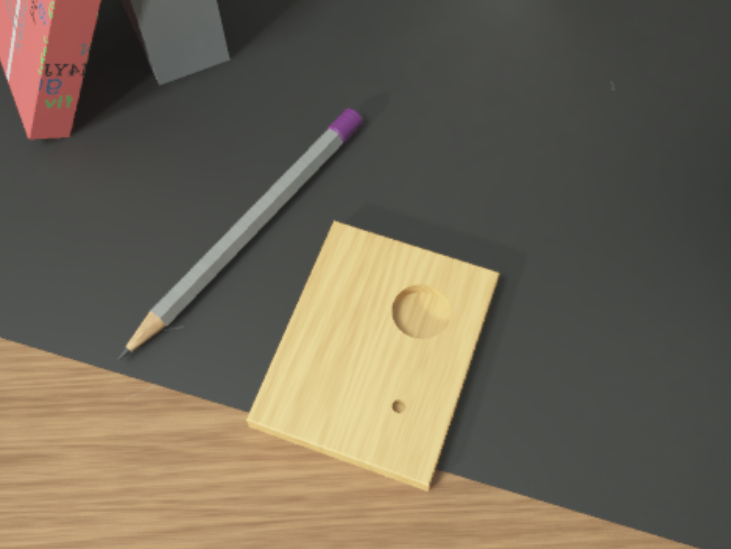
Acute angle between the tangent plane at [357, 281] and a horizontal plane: 0°
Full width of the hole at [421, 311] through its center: 21 millimeters
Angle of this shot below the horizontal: 64°
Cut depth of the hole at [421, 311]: 7 millimeters
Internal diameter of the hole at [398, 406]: 5 millimeters
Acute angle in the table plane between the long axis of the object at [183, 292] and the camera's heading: 40°
